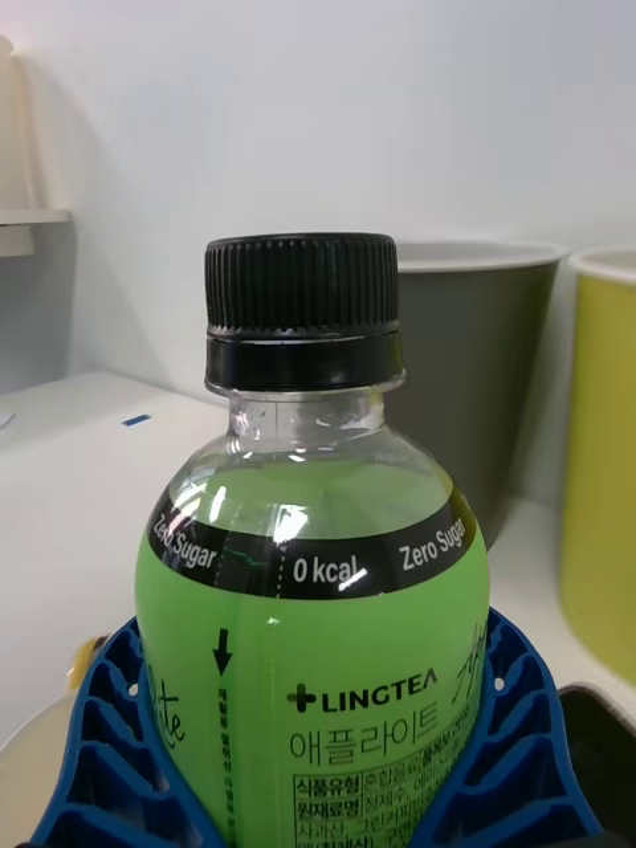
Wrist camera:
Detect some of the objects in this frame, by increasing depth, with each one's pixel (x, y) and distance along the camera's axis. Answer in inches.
1. beige round plate: [31, 761]; 7.9 in
2. dark gray bucket: [472, 314]; 11.7 in
3. yellow-green bucket: [598, 573]; 11.7 in
4. blue tape piece: [142, 418]; 28.9 in

